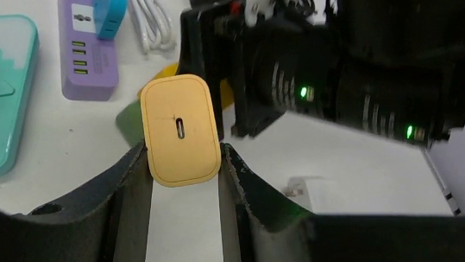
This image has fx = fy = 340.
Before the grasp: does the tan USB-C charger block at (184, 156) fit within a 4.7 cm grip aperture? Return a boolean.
true
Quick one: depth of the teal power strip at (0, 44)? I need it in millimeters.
I'd say 275 mm.
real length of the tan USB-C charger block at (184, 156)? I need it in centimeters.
4.2 cm end to end.
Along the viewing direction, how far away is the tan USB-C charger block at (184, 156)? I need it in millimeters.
I'd estimate 125 mm.
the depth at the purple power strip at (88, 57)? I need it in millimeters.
326 mm, roughly.
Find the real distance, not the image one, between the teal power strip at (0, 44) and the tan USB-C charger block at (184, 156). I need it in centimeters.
The distance is about 22.9 cm.
